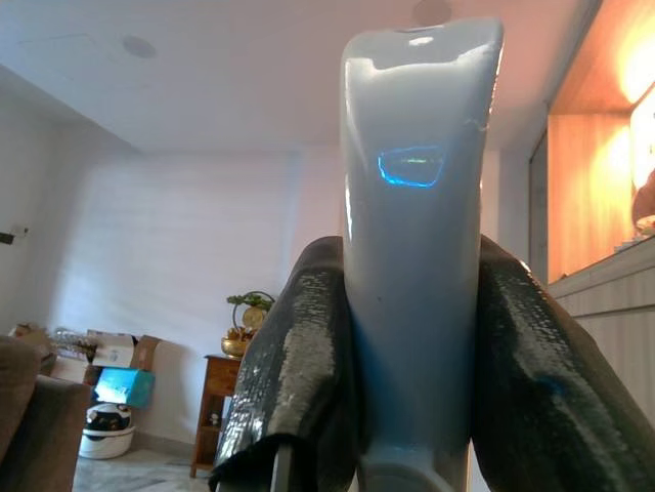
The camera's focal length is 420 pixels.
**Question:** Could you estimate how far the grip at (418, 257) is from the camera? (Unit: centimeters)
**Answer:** I'd say 6.0 centimeters.

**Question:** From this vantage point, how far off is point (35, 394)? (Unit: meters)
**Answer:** Roughly 0.844 meters.

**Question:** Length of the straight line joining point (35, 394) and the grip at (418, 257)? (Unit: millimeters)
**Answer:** The distance is about 1041 millimeters.

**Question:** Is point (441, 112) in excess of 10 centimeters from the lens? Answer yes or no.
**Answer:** No

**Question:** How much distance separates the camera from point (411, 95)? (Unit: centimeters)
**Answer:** Roughly 6.4 centimeters from the viewpoint.

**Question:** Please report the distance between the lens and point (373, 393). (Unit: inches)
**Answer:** Roughly 2.6 inches.

